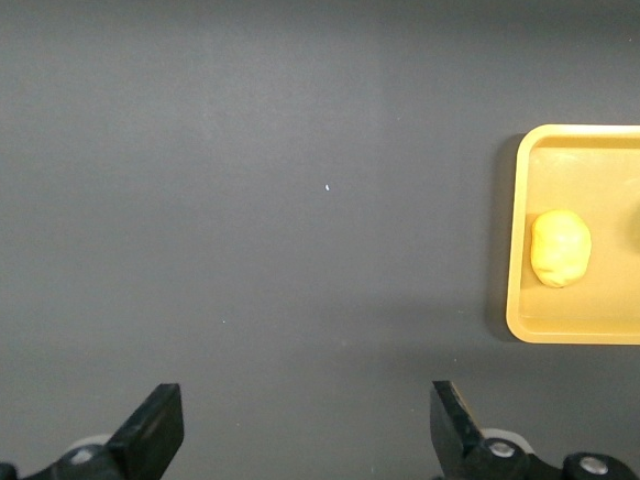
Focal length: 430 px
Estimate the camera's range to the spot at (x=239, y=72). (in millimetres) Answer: Looks like 528 mm.
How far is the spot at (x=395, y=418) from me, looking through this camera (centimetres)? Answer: Roughly 56.5 cm from the viewpoint.
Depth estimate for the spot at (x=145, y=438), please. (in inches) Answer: I'd estimate 4.8 in.
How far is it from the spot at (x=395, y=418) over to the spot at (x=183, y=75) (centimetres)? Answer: Somewhere around 52.0 cm.
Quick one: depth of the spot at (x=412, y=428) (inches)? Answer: Estimated at 22.3 in.
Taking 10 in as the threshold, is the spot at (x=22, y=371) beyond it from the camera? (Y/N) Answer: Y
